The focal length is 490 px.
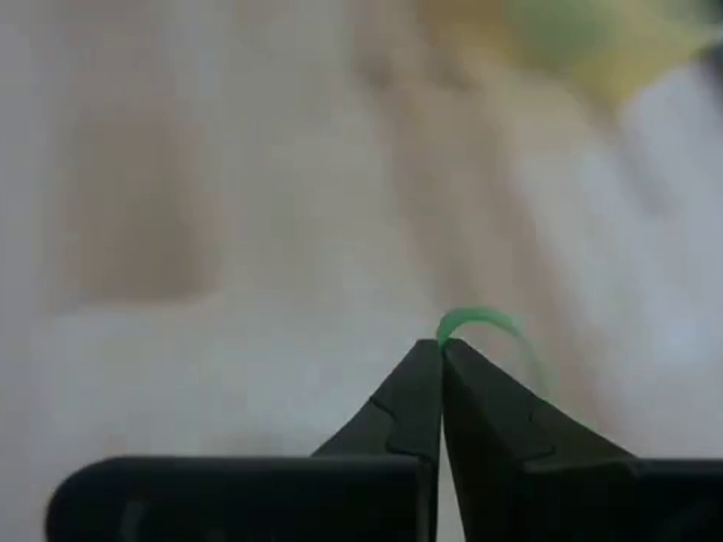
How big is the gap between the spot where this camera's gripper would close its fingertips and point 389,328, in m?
0.079

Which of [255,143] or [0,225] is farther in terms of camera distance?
[255,143]

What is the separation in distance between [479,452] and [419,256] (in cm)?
13.7

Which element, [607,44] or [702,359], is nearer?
[702,359]

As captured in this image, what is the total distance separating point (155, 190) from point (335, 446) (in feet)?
0.469

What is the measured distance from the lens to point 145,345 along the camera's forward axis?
0.154 m

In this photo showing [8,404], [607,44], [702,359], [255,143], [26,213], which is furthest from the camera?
[607,44]

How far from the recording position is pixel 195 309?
0.164m

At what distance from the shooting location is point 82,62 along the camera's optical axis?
0.617 ft

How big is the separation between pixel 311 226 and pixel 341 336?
45 mm

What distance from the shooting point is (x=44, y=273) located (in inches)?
6.02

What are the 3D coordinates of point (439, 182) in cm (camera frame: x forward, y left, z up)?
(22.9, -3.7, 4.1)

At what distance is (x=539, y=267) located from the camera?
9.07 inches

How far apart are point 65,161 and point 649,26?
1.086 feet

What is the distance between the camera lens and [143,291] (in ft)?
0.527

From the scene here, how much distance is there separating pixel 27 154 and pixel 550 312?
211mm

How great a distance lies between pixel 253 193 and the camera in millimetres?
191

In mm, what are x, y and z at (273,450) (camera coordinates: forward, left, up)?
(154, 27, -56)

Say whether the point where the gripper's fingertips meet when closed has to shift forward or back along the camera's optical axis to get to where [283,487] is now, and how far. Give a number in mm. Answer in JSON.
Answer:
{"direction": "back", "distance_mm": 72}

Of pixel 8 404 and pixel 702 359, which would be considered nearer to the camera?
pixel 8 404

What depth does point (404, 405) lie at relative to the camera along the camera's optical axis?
7.3cm

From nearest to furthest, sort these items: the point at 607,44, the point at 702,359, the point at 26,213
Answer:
the point at 26,213 < the point at 702,359 < the point at 607,44

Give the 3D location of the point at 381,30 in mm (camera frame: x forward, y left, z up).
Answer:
(261, -11, 128)

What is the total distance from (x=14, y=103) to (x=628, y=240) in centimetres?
28.5

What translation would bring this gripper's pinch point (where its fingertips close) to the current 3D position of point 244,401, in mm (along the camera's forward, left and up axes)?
(49, 54, -22)

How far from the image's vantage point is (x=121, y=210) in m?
0.169

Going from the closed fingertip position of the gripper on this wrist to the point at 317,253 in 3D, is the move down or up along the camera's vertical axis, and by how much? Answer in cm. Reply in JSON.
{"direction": "up", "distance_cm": 2.6}
